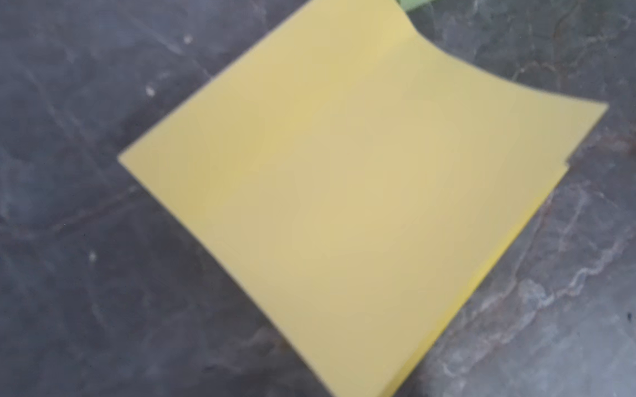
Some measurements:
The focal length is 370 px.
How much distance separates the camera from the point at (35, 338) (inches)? About 3.6 inches.
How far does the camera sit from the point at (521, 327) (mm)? About 105 millimeters.
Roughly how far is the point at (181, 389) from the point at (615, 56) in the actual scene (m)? About 0.172 meters.
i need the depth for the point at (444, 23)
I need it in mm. About 117 millimeters.
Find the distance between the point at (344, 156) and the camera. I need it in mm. About 103 millimeters.
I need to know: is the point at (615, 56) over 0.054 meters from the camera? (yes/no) Yes.
